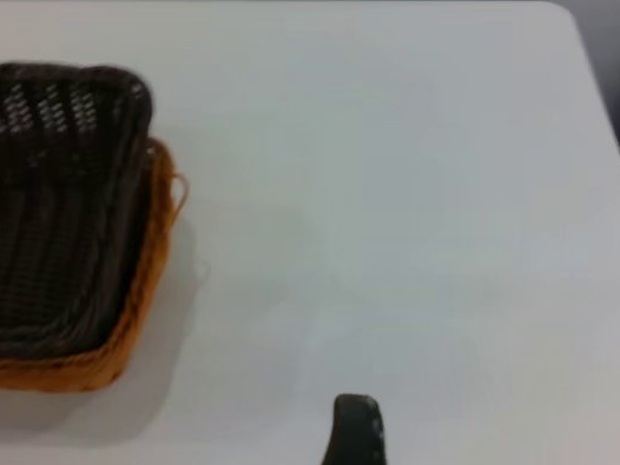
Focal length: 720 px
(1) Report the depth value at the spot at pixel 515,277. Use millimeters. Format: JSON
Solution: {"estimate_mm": 561}
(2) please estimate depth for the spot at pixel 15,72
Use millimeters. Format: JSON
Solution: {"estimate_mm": 500}
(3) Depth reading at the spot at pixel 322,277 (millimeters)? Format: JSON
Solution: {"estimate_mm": 558}
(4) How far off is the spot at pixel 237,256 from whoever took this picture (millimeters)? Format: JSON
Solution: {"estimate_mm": 569}
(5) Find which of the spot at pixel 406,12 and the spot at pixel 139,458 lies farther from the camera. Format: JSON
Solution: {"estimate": "spot at pixel 406,12"}
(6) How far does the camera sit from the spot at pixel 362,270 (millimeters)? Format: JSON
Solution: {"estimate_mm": 563}
